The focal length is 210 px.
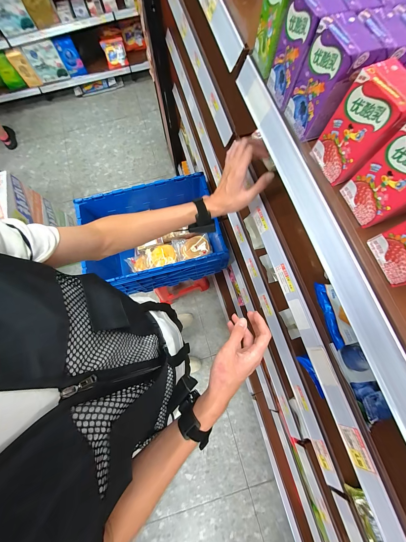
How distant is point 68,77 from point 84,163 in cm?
80.5

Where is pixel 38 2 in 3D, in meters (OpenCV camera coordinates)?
(-1.140, -1.861, 1.428)

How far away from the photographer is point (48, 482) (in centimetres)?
16.7

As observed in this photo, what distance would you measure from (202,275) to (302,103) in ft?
2.430

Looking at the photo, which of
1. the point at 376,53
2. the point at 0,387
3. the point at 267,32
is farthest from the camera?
the point at 267,32

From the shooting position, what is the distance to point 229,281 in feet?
3.681

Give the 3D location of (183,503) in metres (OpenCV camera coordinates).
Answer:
(-0.119, 1.424, 1.261)

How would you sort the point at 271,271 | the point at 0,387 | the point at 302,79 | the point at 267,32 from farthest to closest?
1. the point at 271,271
2. the point at 267,32
3. the point at 302,79
4. the point at 0,387

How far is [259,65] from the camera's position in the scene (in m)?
0.349

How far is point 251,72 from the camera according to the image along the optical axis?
14.04 inches

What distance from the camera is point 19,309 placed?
200mm

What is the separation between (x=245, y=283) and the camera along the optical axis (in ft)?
2.854

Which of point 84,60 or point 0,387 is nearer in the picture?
point 0,387

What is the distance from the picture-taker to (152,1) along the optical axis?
96.9cm

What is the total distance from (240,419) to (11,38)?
3217mm

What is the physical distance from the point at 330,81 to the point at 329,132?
0.052 m

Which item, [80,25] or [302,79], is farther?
[80,25]

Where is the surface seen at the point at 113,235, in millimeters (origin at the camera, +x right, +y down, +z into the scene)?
(-184, -73, 422)

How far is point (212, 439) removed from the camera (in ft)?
4.436

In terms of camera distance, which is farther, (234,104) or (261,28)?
(234,104)

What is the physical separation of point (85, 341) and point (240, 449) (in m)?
1.557

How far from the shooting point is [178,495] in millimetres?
1270

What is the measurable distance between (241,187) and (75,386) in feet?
1.412
